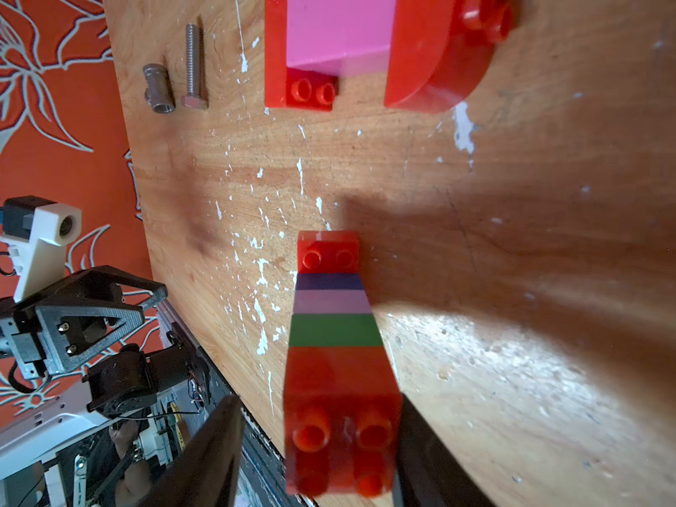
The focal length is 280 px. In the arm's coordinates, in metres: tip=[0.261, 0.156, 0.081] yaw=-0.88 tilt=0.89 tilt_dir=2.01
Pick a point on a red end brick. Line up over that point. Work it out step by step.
Red end brick: at (337, 421)
Where the gripper would land: (424, 334)
Error right in the image: about 0.015 m, after correcting for the viewing angle (in raw pixels, the point is left of the landing spot)
Error up in the image: about 0.011 m, after correcting for the viewing angle (in raw pixels, the point is below the landing spot)
Image right, in the arm's axes = (cos(yaw), sin(yaw)) = (cos(-0.88), sin(-0.88)) = (0.637, -0.771)
Image up, in the arm's axes = (-sin(yaw), cos(yaw)) = (0.771, 0.637)
Move = error right * image right + error up * image up = 0.015 * (0.637, -0.771) + 0.011 * (0.771, 0.637) = (0.018, -0.005) m
Goal = tip + move = (0.261, 0.156) + (0.018, -0.005) = (0.279, 0.151) m
Length of the move = sqrt(0.018^2 + (-0.005)^2) = 0.019 m
Lined up before moving (within 0.02 m)? 0.019 < 0.02, so yes
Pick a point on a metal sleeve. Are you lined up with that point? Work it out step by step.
Metal sleeve: at (159, 88)
Where the gripper would land: (424, 334)
Error right in the image: about -0.349 m
Error up in the image: about 0.155 m
Image right, in the arm's axes = (cos(yaw), sin(yaw)) = (cos(-0.88), sin(-0.88)) = (0.637, -0.771)
Image up, in the arm's axes = (-sin(yaw), cos(yaw)) = (0.771, 0.637)
Move = error right * image right + error up * image up = -0.349 * (0.637, -0.771) + 0.155 * (0.771, 0.637) = (-0.103, 0.368) m
Goal = tip + move = (0.261, 0.156) + (-0.103, 0.368) = (0.158, 0.524) m
Length of the move = sqrt((-0.103)^2 + 0.368^2) = 0.382 m
Lined up (within 0.02 m)? 0.382 >= 0.02, so no
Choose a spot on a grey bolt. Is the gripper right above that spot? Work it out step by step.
Grey bolt: at (194, 65)
Where the gripper would land: (424, 334)
Error right in the image: about -0.240 m
Error up in the image: about 0.156 m
Image right, in the arm's axes = (cos(yaw), sin(yaw)) = (cos(-0.88), sin(-0.88)) = (0.637, -0.771)
Image up, in the arm's axes = (-sin(yaw), cos(yaw)) = (0.771, 0.637)
Move = error right * image right + error up * image up = -0.240 * (0.637, -0.771) + 0.156 * (0.771, 0.637) = (-0.033, 0.284) m
Goal = tip + move = (0.261, 0.156) + (-0.033, 0.284) = (0.228, 0.440) m
Length of the move = sqrt((-0.033)^2 + 0.284^2) = 0.286 m
Lined up (within 0.02 m)? 0.286 >= 0.02, so no
